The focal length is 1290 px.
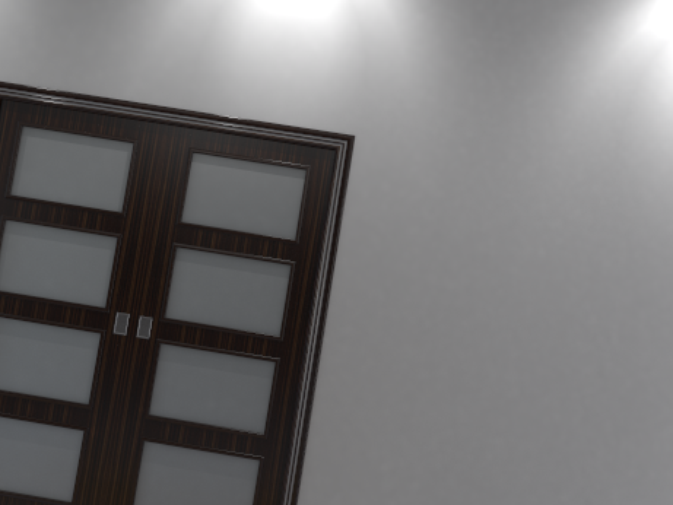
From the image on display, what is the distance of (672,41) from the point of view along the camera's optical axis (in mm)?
5978

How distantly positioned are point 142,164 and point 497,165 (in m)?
1.65

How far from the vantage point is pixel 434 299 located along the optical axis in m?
5.98

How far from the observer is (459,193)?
598 centimetres

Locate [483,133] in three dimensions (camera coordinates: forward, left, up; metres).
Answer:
(5.99, -0.68, 0.55)

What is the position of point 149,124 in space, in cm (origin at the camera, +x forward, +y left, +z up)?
(605, 88, 60)

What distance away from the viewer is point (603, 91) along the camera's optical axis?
5.98 meters

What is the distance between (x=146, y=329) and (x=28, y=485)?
90 centimetres

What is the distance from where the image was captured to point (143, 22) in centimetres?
604

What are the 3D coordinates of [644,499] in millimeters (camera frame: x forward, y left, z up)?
(5931, -1379, -1102)

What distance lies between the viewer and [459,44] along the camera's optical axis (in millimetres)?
6000

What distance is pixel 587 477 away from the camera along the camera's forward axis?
5.94 meters

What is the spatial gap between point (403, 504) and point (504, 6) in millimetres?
2332

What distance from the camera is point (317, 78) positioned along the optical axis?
19.7 feet

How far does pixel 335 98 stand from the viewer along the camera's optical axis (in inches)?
237

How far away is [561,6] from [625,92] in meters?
0.50

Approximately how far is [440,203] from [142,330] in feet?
4.92

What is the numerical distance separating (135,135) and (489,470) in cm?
225
